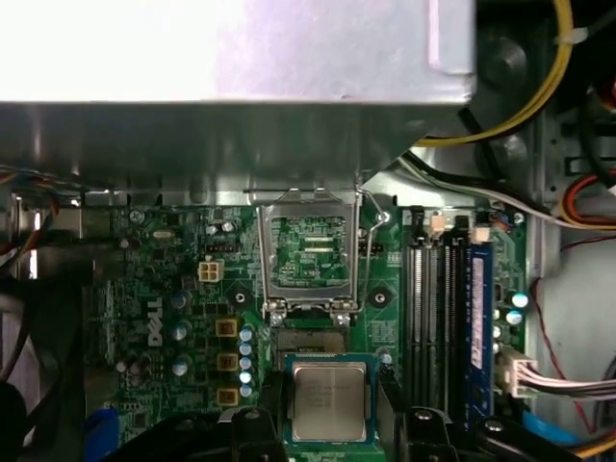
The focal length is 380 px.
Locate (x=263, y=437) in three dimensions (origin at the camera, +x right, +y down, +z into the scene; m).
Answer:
(-0.011, 0.051, 0.095)

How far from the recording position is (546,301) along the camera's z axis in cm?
21.9

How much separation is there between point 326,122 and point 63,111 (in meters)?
0.049

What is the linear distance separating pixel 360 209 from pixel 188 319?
111mm

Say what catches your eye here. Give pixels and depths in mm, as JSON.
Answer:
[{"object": "green motherboard", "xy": [155, 290], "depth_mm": 206}, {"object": "cpu", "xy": [329, 398], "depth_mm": 152}, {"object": "big grey box", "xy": [232, 58], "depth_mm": 63}, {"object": "bare socket", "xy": [308, 339], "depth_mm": 205}]

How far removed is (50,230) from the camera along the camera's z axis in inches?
6.82

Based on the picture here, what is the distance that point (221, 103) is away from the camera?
2.54 inches

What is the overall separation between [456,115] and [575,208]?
0.079 meters

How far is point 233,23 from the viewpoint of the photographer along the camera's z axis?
0.063 meters

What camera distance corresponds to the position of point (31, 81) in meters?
0.063

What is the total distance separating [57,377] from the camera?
0.148 metres

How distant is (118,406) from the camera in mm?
206

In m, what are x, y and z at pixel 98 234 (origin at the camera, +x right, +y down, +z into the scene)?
(-0.107, -0.001, 0.194)

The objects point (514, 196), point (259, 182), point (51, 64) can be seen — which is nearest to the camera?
point (51, 64)

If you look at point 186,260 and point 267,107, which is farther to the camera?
point 186,260

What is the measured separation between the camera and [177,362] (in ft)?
0.656

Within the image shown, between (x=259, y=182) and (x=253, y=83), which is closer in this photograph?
(x=253, y=83)

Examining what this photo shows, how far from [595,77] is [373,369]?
0.180 metres
